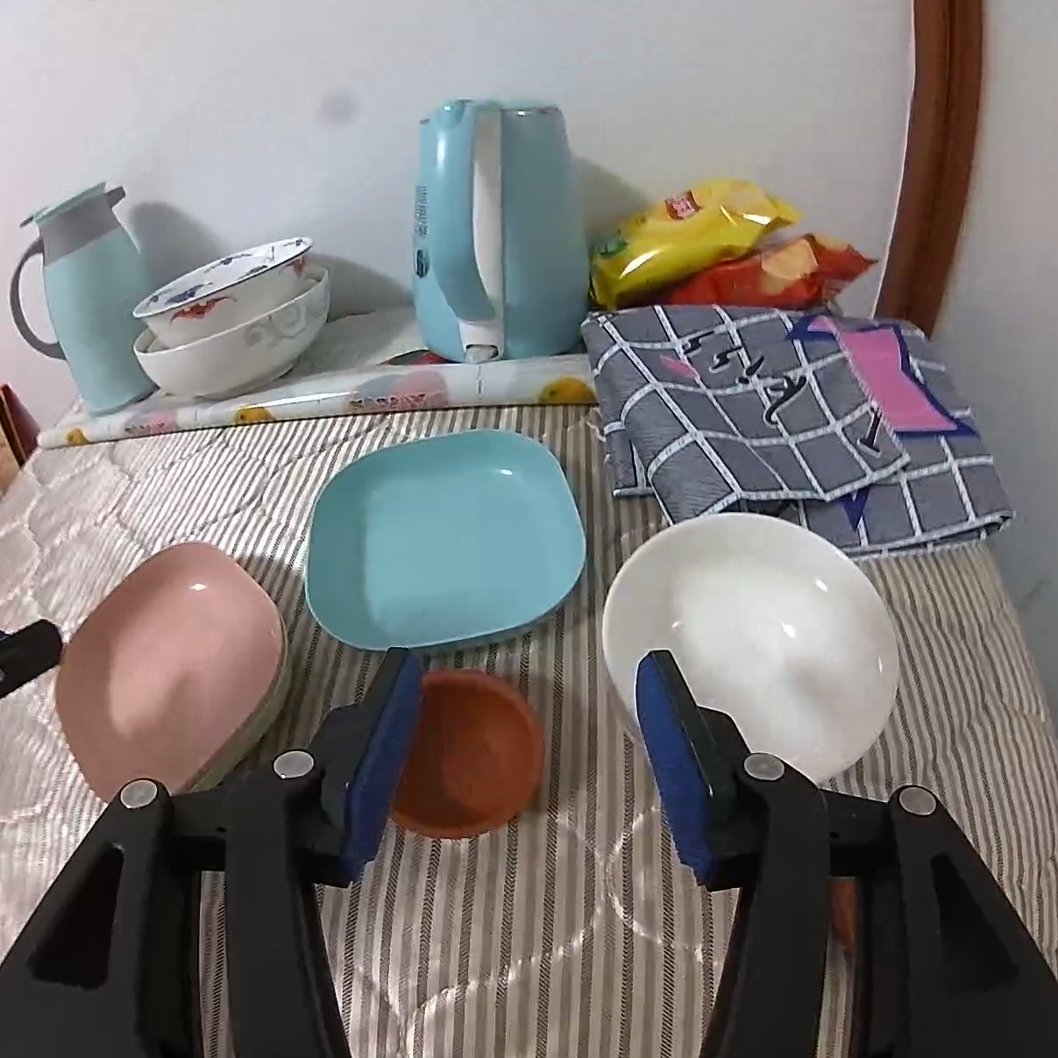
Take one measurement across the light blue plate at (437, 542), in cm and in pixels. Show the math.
Physical size ≈ 14.4 cm
Edges: (307, 564), (579, 519)
Size in the image = √((579 - 307)² + (564 - 519)²) = 276 px
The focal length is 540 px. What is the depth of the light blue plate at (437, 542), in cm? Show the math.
Depth = focal length × physical size / size in the image = 540 × 14.4 / 276 = 28.2 cm
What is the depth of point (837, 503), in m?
0.283
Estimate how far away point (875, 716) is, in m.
0.160
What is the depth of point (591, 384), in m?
0.357
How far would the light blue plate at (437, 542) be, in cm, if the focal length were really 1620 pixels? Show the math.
Depth = focal length × physical size / size in the image = 1620 × 14.4 / 276 = 84.5 cm
